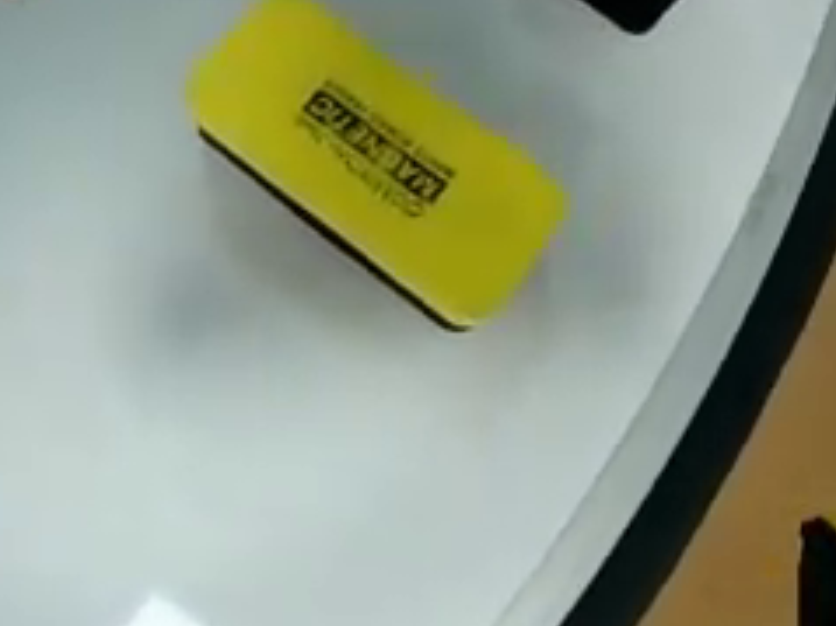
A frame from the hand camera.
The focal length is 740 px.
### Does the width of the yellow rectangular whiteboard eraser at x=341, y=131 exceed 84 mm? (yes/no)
no

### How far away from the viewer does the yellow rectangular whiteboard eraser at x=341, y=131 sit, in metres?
0.205

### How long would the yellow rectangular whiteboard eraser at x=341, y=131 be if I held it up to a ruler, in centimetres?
10.9

